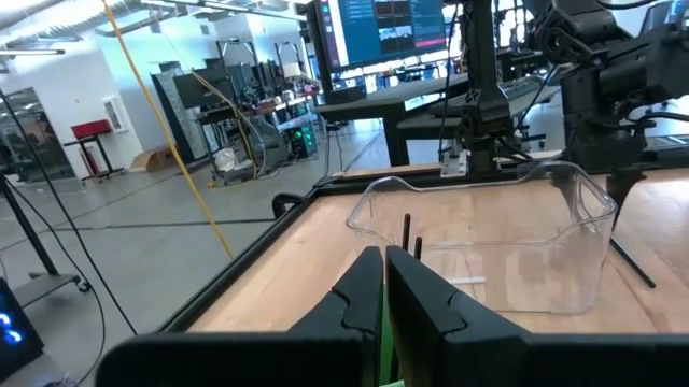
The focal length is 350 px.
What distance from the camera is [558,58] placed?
427mm

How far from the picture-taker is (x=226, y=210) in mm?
3637

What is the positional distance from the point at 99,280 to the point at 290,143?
116.35 inches

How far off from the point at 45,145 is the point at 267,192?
418.1 cm

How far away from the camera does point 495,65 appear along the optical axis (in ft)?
2.050

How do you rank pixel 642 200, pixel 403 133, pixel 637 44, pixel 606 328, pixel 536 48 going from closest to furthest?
pixel 606 328 < pixel 637 44 < pixel 536 48 < pixel 642 200 < pixel 403 133

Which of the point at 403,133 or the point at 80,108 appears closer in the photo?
the point at 403,133

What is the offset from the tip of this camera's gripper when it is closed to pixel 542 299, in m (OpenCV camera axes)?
(0.189, 0.086, 0.244)

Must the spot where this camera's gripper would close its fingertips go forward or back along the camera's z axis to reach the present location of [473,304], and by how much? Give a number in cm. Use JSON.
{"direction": "back", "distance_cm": 4.2}

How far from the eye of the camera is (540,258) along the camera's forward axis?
1.149 feet

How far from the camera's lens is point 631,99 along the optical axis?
37.6 cm

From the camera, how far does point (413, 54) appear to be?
4.800 feet

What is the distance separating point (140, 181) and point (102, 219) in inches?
54.05

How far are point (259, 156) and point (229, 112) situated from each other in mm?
690

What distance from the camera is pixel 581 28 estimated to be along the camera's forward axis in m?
0.414

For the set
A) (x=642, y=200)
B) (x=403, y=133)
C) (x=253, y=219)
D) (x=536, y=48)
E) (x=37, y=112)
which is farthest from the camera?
(x=37, y=112)

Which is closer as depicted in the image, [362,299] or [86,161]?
[362,299]

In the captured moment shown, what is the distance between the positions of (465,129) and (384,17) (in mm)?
850

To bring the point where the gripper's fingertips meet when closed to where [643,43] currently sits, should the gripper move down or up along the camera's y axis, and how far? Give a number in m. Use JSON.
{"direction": "up", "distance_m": 0.181}

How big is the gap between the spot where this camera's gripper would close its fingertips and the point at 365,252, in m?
0.012

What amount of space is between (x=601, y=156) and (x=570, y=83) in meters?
0.095

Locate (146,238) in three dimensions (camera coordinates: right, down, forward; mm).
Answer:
(-1910, 393, 3299)

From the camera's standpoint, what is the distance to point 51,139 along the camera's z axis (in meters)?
5.405

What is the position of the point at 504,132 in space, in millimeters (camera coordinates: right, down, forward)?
(304, -124, 672)

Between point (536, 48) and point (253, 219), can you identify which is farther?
point (253, 219)

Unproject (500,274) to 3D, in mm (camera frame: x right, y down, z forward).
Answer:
(163, 83, 371)

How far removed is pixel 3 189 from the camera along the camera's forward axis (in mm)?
2289
